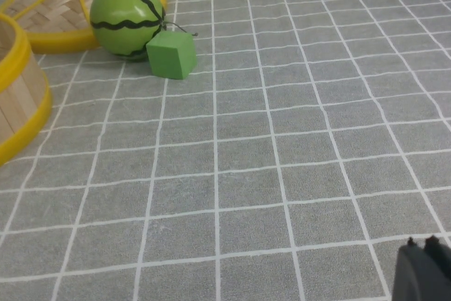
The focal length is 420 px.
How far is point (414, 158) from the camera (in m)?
0.321
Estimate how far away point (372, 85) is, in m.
0.397
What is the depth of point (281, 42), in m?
0.471
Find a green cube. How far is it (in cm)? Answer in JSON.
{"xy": [171, 54], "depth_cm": 40.7}
